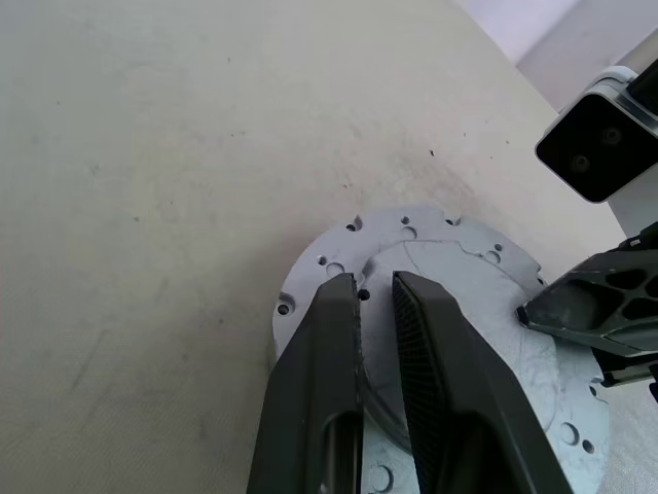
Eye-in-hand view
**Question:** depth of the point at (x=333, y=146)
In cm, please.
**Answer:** 20.3 cm from the camera.

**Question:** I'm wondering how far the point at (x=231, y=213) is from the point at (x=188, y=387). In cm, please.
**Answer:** Estimated: 6.3 cm.

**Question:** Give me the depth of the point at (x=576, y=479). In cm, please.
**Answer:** Roughly 9.5 cm from the viewpoint.

